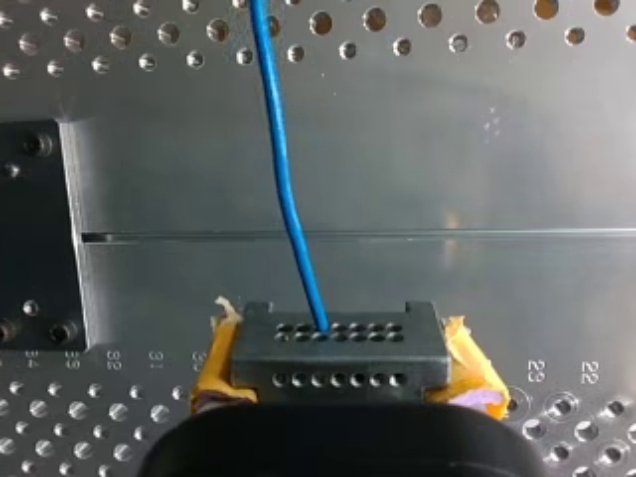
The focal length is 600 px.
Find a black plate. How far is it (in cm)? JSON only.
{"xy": [22, 233], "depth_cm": 25.7}
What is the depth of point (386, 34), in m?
0.221
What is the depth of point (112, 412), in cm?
27.3
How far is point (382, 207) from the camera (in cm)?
23.5
